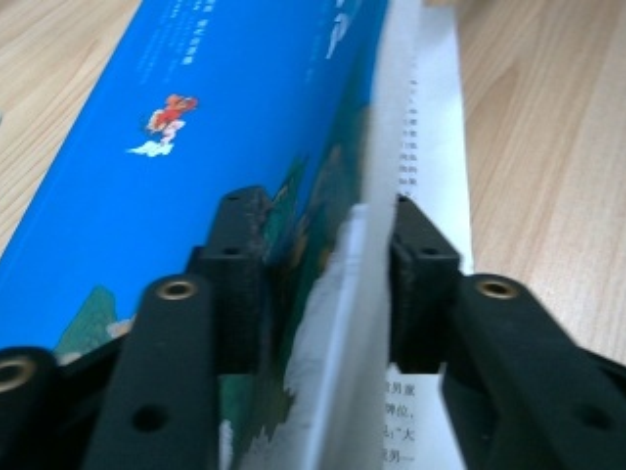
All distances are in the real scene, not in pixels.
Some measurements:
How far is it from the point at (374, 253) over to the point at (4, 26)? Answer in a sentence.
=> The point at (374, 253) and the point at (4, 26) sit about 0.319 metres from each other.
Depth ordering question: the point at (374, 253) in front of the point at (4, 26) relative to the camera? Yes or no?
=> Yes
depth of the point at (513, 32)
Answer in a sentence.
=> In this image, the depth of the point at (513, 32) is roughly 0.246 metres.
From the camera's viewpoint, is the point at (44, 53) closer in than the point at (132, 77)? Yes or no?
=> No
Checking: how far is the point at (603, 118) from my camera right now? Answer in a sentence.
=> In camera coordinates, the point at (603, 118) has a depth of 0.211 metres.
